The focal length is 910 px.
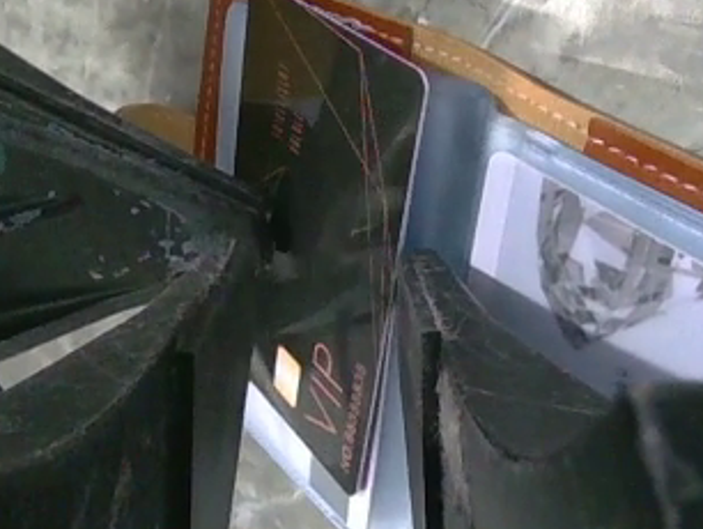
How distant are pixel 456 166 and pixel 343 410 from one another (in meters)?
0.06

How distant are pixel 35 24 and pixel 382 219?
0.16 metres

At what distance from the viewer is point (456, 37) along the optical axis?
0.15 meters

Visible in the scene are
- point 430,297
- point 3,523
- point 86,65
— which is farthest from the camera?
point 86,65

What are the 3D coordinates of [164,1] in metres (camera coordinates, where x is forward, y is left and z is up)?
(0.209, 0.044, 0.062)

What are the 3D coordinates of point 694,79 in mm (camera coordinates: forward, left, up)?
(122, -47, 25)

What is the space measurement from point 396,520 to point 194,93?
0.343 feet

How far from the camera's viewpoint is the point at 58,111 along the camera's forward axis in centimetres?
15.8

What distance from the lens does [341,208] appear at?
15.8cm

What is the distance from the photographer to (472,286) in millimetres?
144

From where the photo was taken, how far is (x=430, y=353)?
0.10 metres

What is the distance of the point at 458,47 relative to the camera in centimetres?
14.8

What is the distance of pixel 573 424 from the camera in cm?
7.6

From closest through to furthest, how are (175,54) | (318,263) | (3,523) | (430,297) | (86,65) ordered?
(3,523), (430,297), (318,263), (175,54), (86,65)

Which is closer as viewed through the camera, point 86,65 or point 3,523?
point 3,523

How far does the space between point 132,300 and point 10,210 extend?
0.03 meters

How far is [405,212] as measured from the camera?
0.14 m

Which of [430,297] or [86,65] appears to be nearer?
[430,297]

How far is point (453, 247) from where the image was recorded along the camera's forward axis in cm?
14.5

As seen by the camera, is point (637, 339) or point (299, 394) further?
point (299, 394)

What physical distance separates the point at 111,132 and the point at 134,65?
7.1 centimetres

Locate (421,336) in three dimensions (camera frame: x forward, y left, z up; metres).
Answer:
(0.103, -0.008, -0.008)

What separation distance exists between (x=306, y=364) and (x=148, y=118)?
74 millimetres
